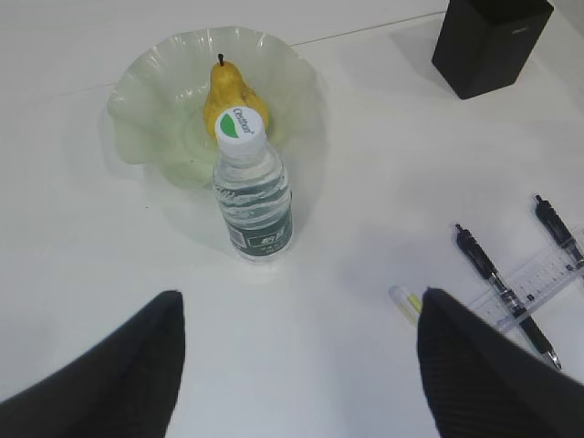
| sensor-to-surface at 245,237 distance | 37.0 cm |
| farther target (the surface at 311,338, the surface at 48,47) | The surface at 48,47 |
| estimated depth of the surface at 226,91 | 44.2 cm |
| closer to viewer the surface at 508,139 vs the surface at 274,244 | The surface at 274,244 |
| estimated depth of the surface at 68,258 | 43.8 cm |
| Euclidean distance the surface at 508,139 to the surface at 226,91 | 30.9 cm |
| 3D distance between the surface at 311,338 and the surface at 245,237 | 10.7 cm |
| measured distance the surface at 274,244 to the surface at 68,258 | 20.7 cm |
